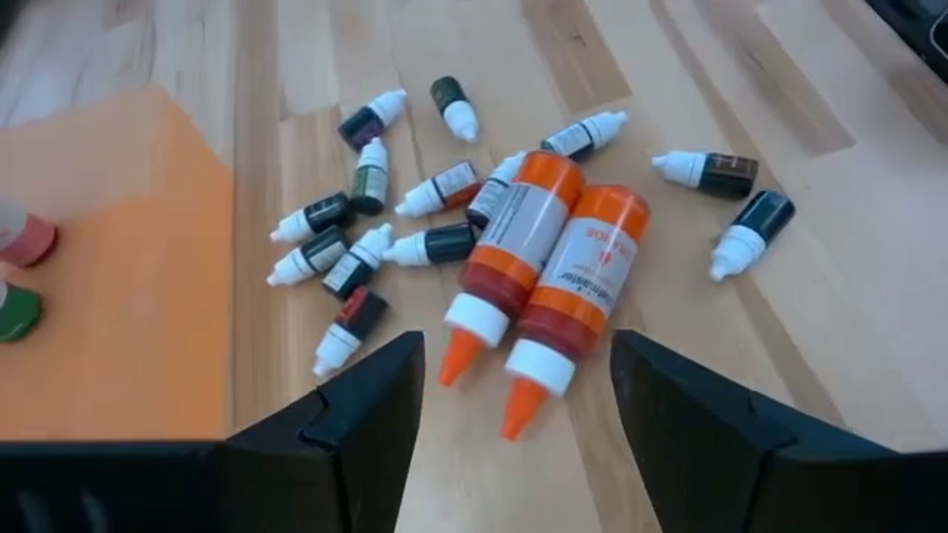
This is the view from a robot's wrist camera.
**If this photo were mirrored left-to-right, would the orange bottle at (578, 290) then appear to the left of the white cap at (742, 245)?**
no

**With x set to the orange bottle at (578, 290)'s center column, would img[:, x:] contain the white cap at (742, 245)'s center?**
yes

